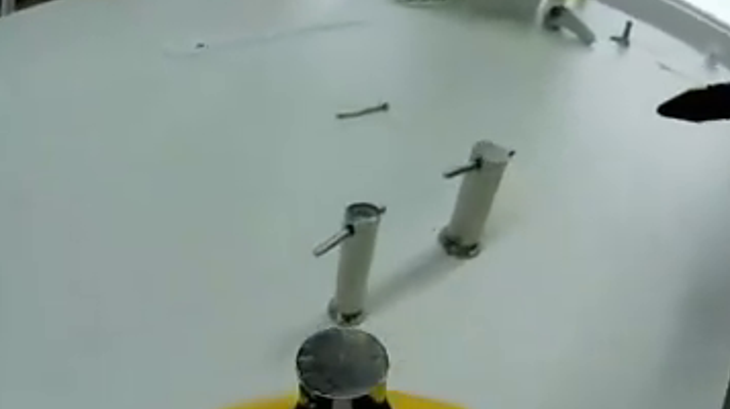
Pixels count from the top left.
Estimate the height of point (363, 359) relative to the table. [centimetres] 8.7 centimetres.
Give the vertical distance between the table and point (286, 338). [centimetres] 0.0 centimetres.
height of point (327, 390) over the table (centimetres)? 8.6 centimetres.
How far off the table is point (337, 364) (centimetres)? 8.7 centimetres.
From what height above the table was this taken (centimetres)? 16.8 centimetres.
